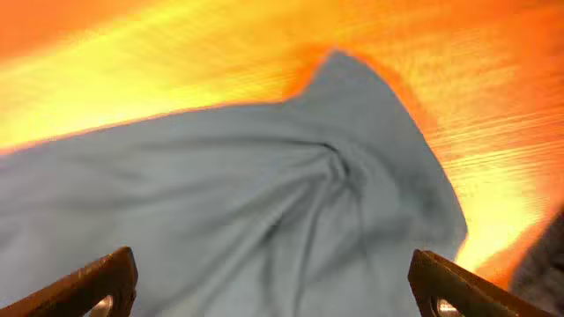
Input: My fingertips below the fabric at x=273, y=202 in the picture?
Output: Yes.
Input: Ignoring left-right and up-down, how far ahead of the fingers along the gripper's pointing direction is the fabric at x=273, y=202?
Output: 0.182m along the approach axis.
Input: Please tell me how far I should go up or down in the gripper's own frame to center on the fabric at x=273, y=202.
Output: Go 0.097m down.
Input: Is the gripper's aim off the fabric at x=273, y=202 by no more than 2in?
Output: No
